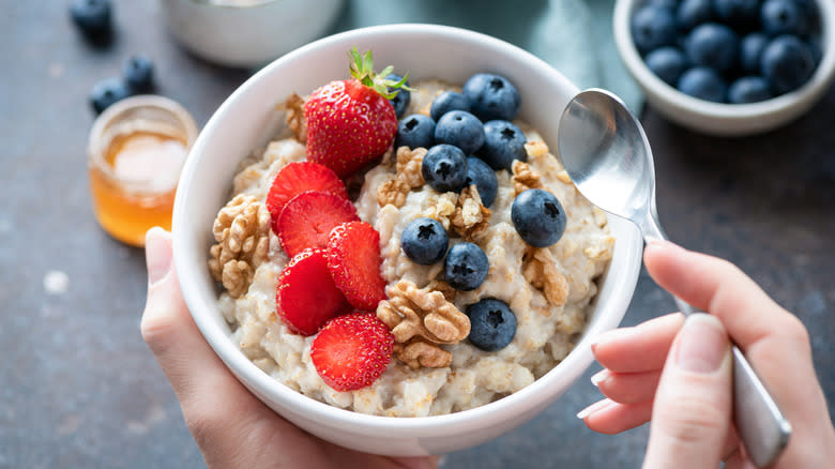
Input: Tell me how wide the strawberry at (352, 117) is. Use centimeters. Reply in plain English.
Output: For the strawberry at (352, 117), the width is 3.0 centimeters.
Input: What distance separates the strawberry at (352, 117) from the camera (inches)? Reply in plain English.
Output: From the lens, the strawberry at (352, 117) is about 14.4 inches away.
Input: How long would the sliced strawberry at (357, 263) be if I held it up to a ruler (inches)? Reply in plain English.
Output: The estimated length of the sliced strawberry at (357, 263) is 1.1 inches.
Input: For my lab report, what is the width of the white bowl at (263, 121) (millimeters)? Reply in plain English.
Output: The physical width of the white bowl at (263, 121) comes out to 143 millimeters.
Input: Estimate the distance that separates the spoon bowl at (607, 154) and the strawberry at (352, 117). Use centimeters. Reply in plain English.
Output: Measured in 3D, the distance from the spoon bowl at (607, 154) to the strawberry at (352, 117) is 8.1 centimeters.
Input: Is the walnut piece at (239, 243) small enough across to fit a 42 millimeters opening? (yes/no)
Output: yes
